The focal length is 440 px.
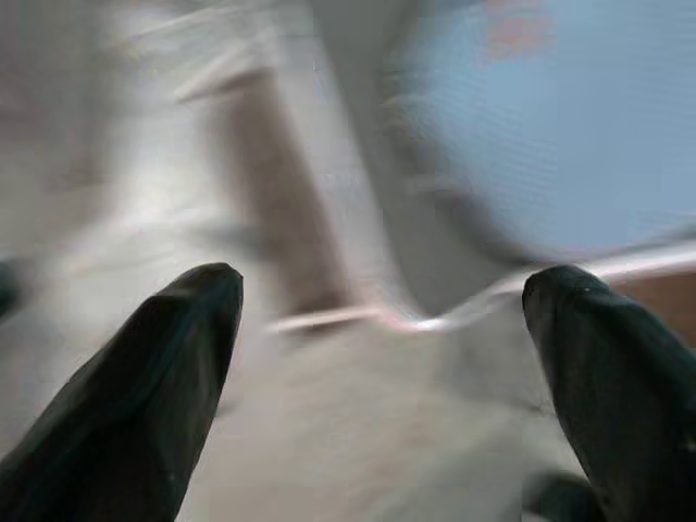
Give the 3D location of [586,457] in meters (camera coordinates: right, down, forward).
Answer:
(0.042, 0.035, 0.076)

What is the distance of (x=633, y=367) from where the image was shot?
0.063 m

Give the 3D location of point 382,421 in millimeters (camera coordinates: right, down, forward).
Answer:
(65, 302, 805)

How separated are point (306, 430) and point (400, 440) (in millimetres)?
182

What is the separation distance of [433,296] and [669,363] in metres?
0.304

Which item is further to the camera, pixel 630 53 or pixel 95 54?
pixel 95 54

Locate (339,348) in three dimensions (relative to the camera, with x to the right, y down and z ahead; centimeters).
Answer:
(-1.2, 16.3, 78.3)

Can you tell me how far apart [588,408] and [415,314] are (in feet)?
0.937

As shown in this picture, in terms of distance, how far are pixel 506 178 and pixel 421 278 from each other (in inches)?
4.00

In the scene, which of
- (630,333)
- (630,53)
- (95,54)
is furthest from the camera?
(95,54)

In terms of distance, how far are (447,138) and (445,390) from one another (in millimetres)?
620

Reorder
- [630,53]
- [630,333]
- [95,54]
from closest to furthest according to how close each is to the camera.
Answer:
[630,333]
[630,53]
[95,54]

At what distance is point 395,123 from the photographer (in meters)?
0.351

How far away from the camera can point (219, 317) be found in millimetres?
84

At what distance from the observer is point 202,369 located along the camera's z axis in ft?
0.243

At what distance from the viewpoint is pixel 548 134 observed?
30.5 cm

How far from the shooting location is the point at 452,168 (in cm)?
35.0

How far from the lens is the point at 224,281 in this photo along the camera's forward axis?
0.090m

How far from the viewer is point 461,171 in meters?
0.345

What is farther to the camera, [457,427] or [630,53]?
[457,427]

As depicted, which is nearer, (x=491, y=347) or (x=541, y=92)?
(x=541, y=92)

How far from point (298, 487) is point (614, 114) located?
738 mm

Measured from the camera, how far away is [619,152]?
297 millimetres
